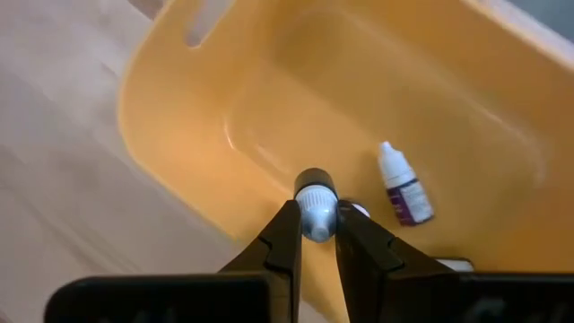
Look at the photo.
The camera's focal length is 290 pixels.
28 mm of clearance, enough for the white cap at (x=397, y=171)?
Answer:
yes
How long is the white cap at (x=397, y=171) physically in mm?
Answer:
~24 mm
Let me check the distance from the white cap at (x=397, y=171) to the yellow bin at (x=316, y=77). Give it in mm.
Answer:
~75 mm
